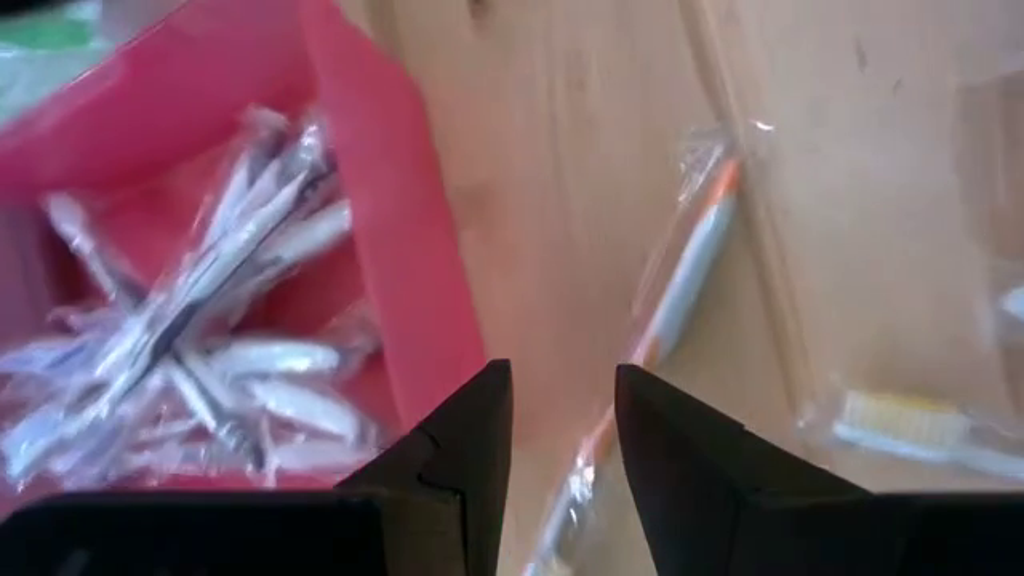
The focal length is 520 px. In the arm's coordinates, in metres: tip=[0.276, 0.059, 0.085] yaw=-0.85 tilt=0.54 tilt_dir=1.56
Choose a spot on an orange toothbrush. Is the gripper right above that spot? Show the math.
Orange toothbrush: at (680, 296)
Spot straight below the gripper: (638, 347)
Offset right in the picture ≈ 0.014 m
Offset up in the picture ≈ 0.018 m
Picture right, in the arm's axes = (cos(yaw), sin(yaw)) = (cos(-0.85), sin(-0.85)) = (0.660, -0.751)
Picture up, in the arm's axes = (-sin(yaw), cos(yaw)) = (0.751, 0.660)
Move = offset right × picture right + offset up × picture up = 0.014 × (0.660, -0.751) + 0.018 × (0.751, 0.660) = (0.023, 0.001) m
Target = tip + move = (0.276, 0.059) + (0.023, 0.001) = (0.299, 0.060) m
Distance to move = √(0.023² + 0.001²) = 0.023 m
Lined up (within 0.02 m)? 0.023 ≥ 0.02, so no
